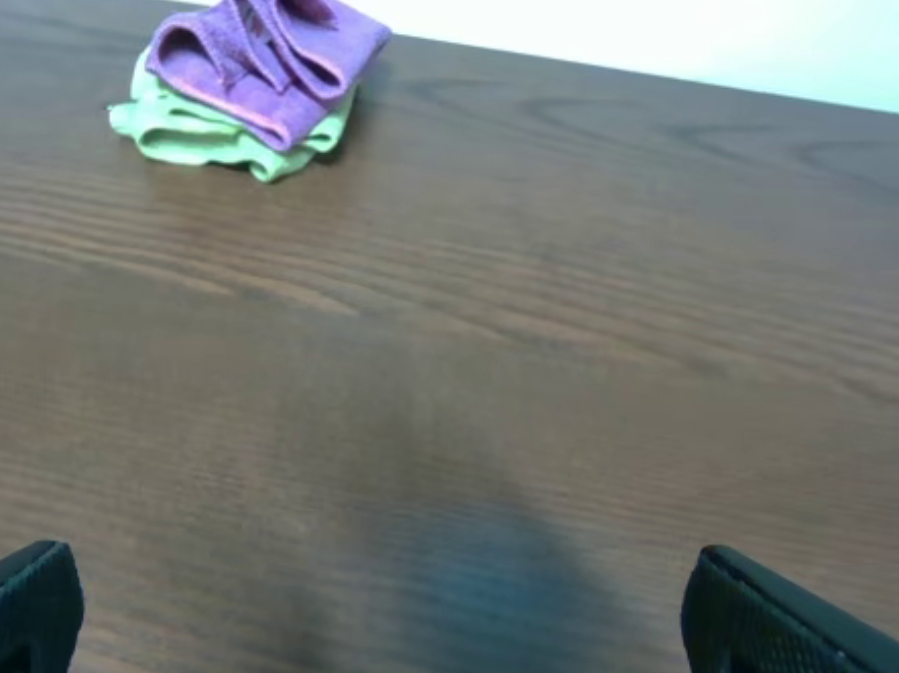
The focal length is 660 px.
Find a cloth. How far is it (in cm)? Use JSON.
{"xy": [265, 57], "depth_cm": 37.2}
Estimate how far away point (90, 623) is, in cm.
21.4
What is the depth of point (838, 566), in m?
0.253
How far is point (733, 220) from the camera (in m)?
0.413
